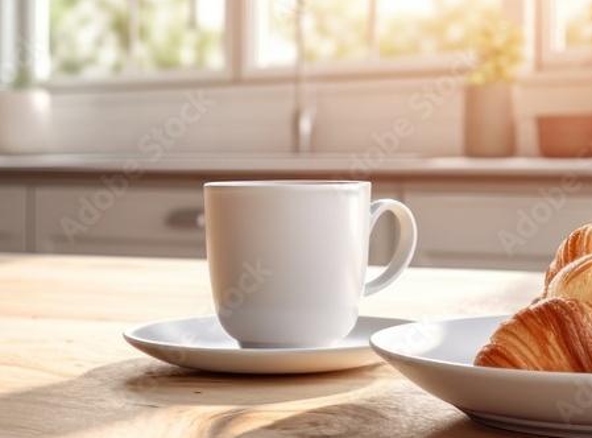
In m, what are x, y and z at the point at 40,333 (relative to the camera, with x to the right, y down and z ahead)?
(-0.17, 0.08, 0.83)

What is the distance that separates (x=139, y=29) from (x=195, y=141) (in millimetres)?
496

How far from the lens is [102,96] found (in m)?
3.85

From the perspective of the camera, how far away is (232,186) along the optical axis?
67 cm

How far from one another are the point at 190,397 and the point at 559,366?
0.65 ft

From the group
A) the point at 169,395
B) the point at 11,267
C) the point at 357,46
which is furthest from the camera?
the point at 357,46

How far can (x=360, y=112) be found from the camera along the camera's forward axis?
334cm

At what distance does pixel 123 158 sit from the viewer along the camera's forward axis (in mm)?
3701

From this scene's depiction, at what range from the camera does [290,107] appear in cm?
346

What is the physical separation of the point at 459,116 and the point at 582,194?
1030 millimetres

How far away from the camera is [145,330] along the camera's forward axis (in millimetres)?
741

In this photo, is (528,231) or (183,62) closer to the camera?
(528,231)

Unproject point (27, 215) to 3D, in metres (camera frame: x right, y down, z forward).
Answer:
(-0.64, -0.01, 2.88)

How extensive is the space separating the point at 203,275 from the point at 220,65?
98.0 inches

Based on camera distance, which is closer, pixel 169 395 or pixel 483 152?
pixel 169 395

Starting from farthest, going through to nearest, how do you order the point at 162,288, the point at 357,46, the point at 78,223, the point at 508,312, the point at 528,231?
the point at 357,46, the point at 78,223, the point at 528,231, the point at 162,288, the point at 508,312

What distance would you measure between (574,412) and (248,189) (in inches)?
9.6

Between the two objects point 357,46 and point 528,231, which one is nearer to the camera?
point 528,231

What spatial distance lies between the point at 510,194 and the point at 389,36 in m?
1.26

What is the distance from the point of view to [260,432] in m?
0.53

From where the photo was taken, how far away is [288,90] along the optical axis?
11.4ft

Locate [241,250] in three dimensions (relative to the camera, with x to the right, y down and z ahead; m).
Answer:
(-0.03, 0.02, 0.68)

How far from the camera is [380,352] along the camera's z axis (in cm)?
55
